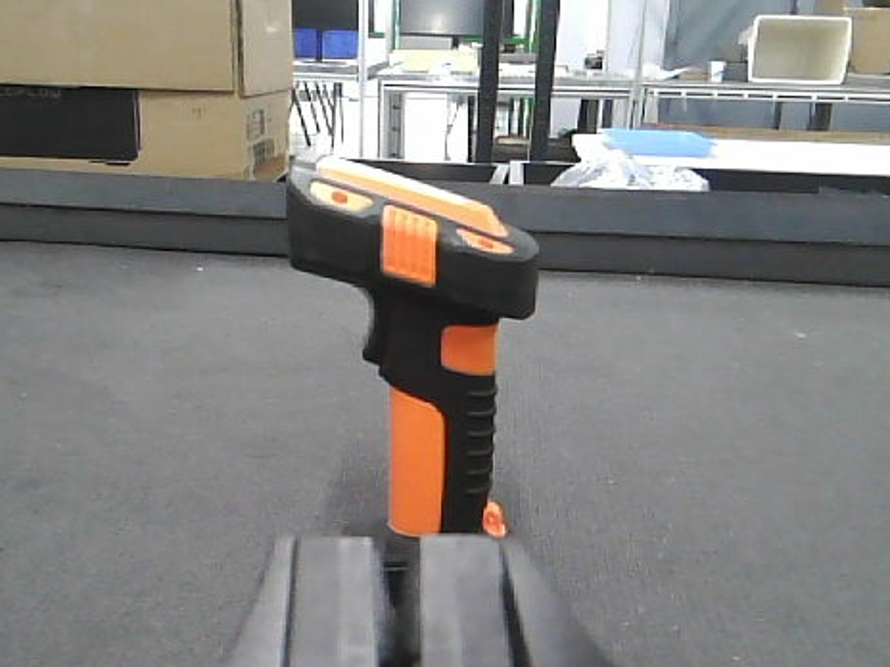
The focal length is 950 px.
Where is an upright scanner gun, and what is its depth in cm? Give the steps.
Pixel: (422, 353)
Endpoints: (412, 179), (412, 535)
Span in the image = 535 - 179 = 356 px
Real span ≈ 15.0 cm
Distance from the camera = focal length · real span / span in the image = 950 · 15.0 / 356 = 40.0 cm
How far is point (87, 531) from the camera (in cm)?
46.6
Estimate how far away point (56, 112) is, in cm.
101.6
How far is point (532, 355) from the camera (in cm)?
72.0
